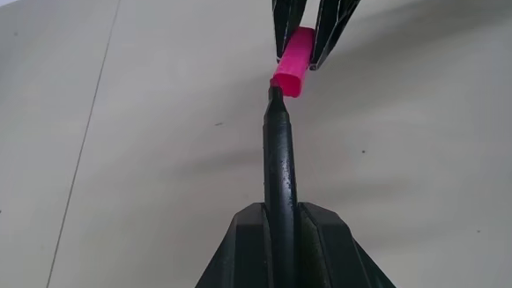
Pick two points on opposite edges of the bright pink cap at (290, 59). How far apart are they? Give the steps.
True size ≈ 1.0 cm
Edge pixels: (281, 57), (308, 64)
Size in the image = √((308 − 281)² + (64 − 57)²) = 28 px
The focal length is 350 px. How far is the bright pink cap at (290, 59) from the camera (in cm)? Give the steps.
Depth = focal length × true size / size in the image = 350 × 1.0 / 28 = 12.5 cm
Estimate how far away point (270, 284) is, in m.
0.065
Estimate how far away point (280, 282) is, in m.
0.079
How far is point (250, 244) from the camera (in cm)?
7.2
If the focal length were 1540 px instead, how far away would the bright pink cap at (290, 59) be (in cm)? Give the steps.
Depth = focal length × true size / size in the image = 1540 × 1.0 / 28 = 55.0 cm
